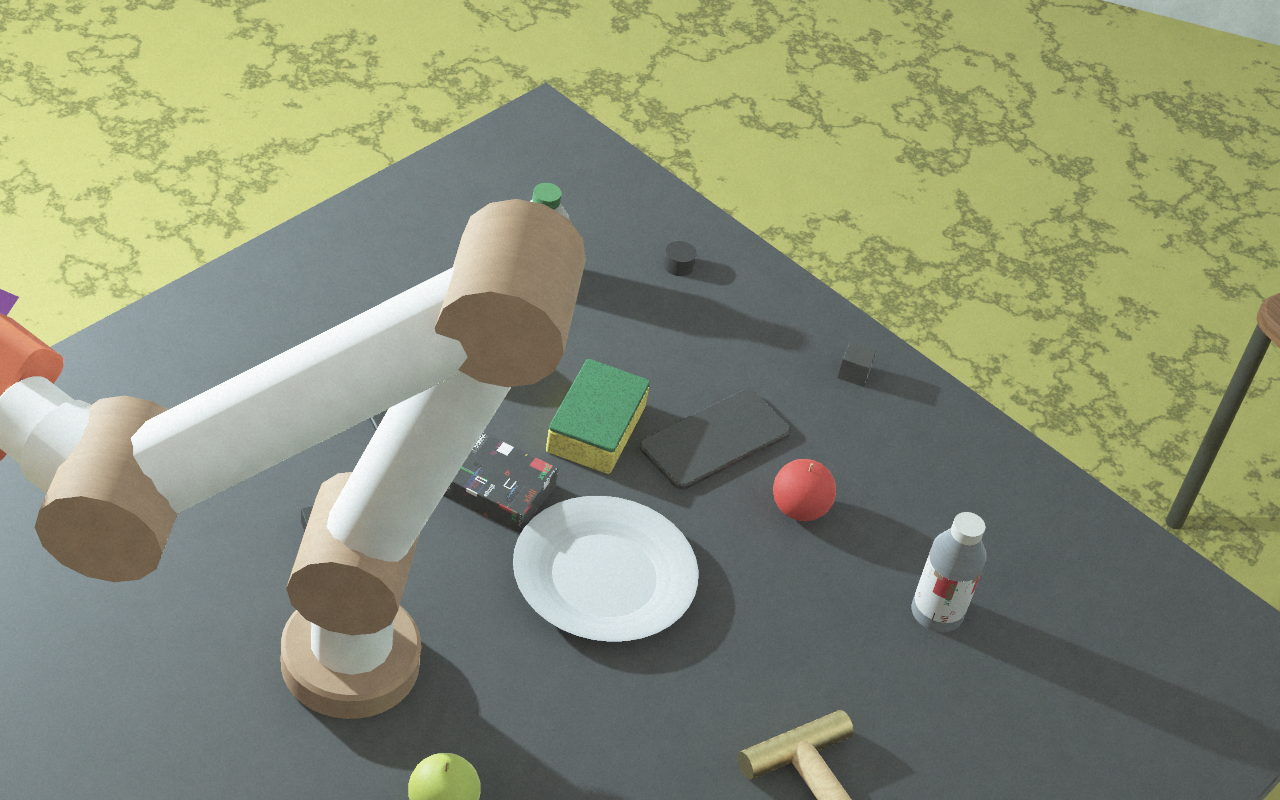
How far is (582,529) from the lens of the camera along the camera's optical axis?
7.012 ft

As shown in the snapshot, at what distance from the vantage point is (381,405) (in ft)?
5.34

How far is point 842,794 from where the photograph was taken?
6.361 feet

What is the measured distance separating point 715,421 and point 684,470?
3.15 inches

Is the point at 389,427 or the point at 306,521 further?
the point at 306,521

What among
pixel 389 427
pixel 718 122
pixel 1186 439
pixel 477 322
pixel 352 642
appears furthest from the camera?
pixel 718 122

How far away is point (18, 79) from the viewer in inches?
147.08

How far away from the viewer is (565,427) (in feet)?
7.17

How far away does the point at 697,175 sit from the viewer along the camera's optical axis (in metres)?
3.79

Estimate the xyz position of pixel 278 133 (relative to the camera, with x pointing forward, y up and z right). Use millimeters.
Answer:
(3726, 459, -623)

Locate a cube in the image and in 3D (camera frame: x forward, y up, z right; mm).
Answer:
(856,364), at (2317, 38, 232)

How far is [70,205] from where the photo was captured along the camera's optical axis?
3536mm

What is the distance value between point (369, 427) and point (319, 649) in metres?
0.33

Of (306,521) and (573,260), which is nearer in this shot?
(573,260)

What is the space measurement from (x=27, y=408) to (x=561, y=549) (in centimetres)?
62.0

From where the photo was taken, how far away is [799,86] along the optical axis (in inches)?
157.73

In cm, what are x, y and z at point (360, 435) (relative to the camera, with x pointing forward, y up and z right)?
(219.4, -3.6, -28.3)

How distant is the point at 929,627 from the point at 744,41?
2.16m

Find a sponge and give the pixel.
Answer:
[597,416]
